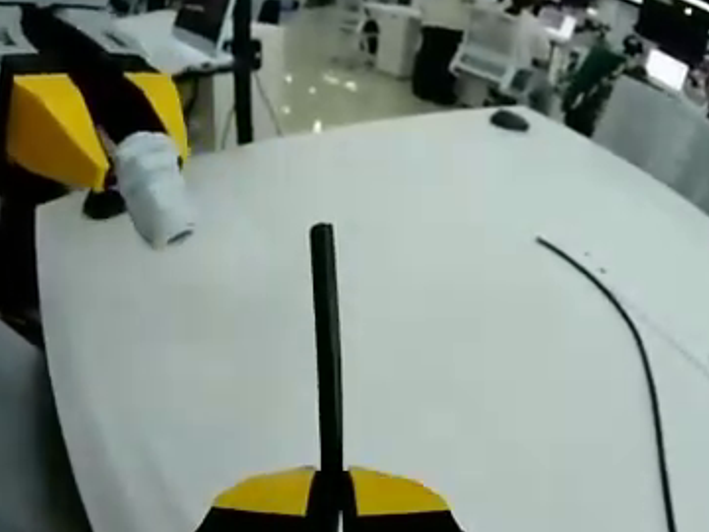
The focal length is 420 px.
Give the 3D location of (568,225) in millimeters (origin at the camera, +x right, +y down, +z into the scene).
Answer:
(322, -60, 568)

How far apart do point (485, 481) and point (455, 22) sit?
334.5 centimetres

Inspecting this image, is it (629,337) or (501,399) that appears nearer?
(501,399)

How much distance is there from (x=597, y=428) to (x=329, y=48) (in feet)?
16.220

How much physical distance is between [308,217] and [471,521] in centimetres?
37.3

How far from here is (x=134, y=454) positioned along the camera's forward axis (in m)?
0.244

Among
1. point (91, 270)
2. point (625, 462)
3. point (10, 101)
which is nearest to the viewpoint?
point (10, 101)

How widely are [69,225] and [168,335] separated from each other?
248 millimetres

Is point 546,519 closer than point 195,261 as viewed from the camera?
Yes

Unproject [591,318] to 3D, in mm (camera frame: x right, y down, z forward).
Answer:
(269, 58, 415)

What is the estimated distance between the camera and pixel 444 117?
881 millimetres

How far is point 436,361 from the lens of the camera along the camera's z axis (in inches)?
13.74

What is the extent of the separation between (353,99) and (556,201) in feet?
9.945

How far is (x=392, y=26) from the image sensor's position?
368.4 centimetres

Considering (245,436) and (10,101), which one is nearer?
(10,101)

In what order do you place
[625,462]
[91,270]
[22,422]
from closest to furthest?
[22,422]
[625,462]
[91,270]

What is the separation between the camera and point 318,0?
4857 millimetres

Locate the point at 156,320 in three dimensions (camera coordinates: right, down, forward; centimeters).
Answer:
(-17.7, 4.9, 34.4)

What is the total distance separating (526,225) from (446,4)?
3025 millimetres

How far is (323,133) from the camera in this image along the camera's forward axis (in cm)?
71.4

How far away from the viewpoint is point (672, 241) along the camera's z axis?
1.952 feet

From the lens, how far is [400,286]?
42.0 cm

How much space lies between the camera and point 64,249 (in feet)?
1.315
